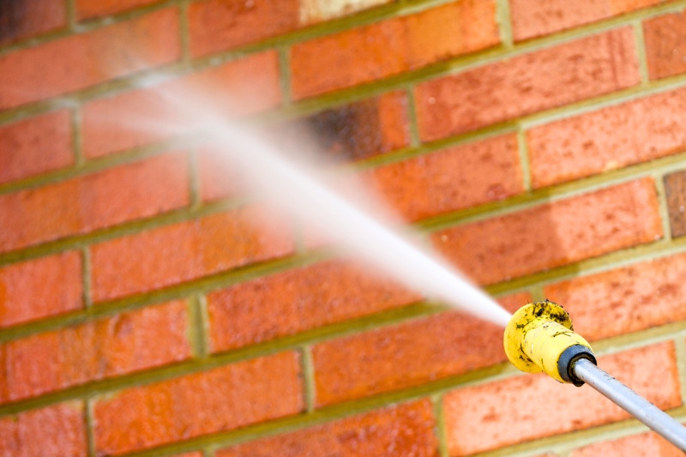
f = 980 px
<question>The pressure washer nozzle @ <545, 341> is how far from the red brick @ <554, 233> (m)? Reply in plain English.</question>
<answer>It's about 0.244m.</answer>
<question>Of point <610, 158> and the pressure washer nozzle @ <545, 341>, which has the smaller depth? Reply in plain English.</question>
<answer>The pressure washer nozzle @ <545, 341> is in front.</answer>
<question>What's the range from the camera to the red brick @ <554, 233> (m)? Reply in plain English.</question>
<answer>Roughly 0.893m.</answer>
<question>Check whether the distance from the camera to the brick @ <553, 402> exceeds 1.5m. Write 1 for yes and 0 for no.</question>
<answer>0</answer>
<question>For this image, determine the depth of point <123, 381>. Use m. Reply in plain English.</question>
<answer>I'd say 0.954m.</answer>
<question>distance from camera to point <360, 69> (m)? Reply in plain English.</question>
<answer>Estimated at 0.955m.</answer>
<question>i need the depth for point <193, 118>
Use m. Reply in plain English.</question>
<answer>0.990m, roughly.</answer>
